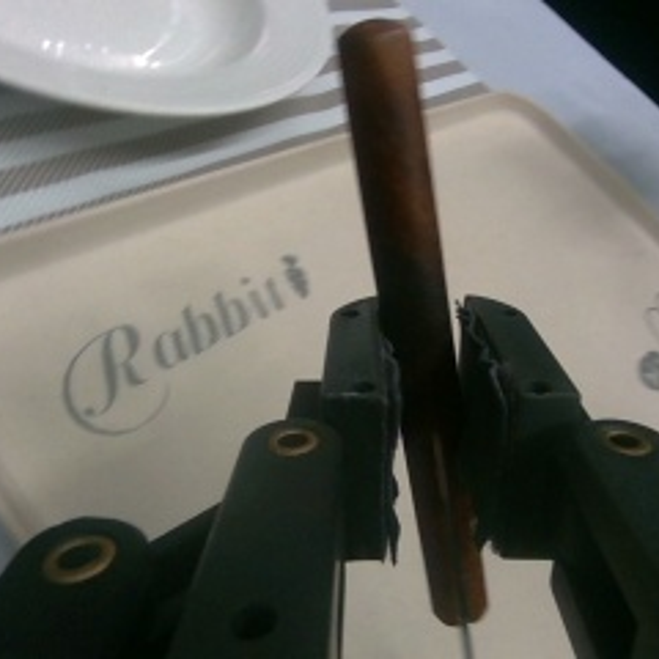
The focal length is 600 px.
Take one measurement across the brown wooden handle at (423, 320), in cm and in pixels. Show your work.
Actual span ≈ 1.0 cm
Endpoints: (383, 326), (448, 317)
Apparent span = √((448 - 383)² + (326 - 317)²) = 66 px
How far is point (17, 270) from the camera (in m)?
0.178
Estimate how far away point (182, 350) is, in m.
0.191
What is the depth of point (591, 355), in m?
0.288
